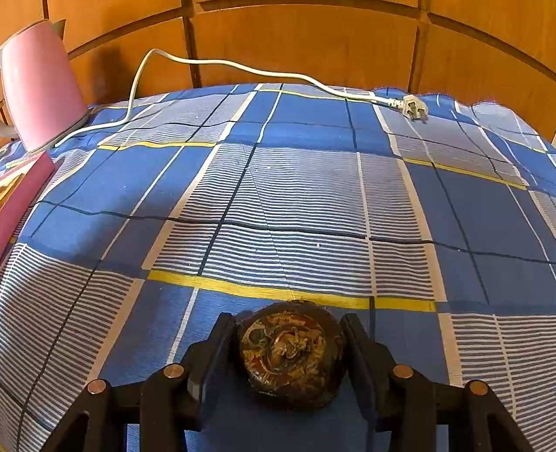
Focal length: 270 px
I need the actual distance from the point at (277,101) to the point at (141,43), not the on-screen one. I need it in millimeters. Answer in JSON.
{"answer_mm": 319}
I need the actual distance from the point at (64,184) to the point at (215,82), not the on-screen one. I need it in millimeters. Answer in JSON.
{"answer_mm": 323}
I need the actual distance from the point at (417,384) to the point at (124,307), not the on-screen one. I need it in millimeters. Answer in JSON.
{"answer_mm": 142}
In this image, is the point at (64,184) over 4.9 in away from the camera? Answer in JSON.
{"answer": true}
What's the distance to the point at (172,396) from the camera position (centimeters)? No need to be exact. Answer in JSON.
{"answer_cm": 6}
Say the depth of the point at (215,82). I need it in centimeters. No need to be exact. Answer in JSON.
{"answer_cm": 43}
